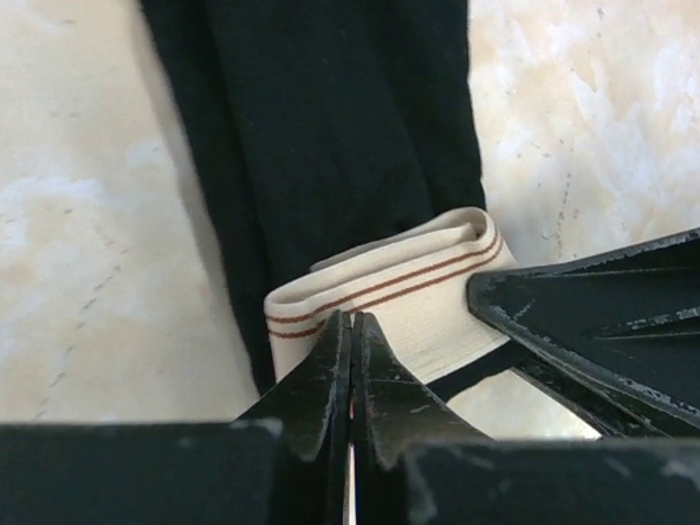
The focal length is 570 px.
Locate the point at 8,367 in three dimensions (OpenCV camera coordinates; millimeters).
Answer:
(-80, 25, 133)

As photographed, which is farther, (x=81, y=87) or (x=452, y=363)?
(x=452, y=363)

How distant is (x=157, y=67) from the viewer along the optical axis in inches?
5.59

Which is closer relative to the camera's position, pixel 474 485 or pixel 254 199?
pixel 474 485

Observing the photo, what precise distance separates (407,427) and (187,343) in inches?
3.53

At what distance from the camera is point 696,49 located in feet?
0.804

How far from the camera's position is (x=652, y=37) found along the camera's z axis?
0.230 metres

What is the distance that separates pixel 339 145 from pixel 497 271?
0.200 ft

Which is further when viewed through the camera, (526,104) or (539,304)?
(526,104)

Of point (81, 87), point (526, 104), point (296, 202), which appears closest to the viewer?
point (81, 87)

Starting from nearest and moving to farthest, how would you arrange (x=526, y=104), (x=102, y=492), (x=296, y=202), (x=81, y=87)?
(x=102, y=492), (x=81, y=87), (x=296, y=202), (x=526, y=104)

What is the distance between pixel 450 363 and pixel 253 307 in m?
0.059

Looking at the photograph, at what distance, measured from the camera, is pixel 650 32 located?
22.9cm

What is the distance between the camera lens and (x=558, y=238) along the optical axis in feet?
0.704

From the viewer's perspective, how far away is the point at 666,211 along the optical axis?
24.5 centimetres

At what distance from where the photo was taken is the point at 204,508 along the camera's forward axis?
0.033 m

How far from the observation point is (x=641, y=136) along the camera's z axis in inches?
9.15

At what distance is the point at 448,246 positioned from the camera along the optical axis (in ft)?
0.547

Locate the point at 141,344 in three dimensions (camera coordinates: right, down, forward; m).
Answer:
(-0.054, 0.021, 0.147)

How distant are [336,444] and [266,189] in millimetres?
89

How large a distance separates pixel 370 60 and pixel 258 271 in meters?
0.070

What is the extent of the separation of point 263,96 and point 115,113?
3.7cm

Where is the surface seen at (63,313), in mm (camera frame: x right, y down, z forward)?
(-70, 12, 137)
